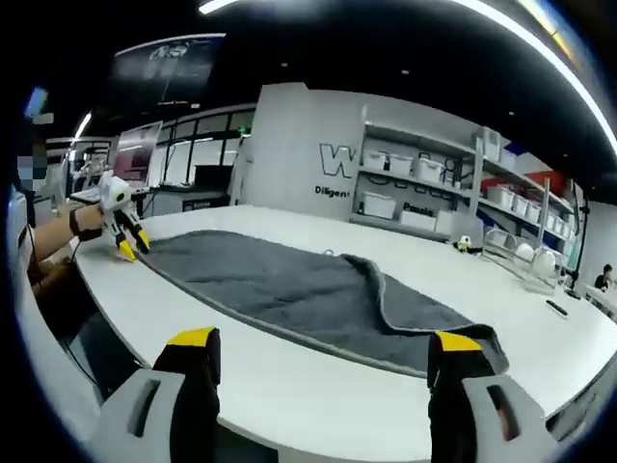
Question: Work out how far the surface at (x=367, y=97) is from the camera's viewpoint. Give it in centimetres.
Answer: Approx. 248 cm.

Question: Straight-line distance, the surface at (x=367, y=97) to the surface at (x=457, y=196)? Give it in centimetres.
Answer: Approx. 198 cm.

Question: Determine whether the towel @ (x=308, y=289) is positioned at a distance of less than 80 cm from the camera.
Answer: Yes.

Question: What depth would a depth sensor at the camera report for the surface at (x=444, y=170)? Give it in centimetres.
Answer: Approx. 247 cm.

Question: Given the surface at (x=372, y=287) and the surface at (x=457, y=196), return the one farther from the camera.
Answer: The surface at (x=457, y=196).

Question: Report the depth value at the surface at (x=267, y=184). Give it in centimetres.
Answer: Approx. 289 cm.

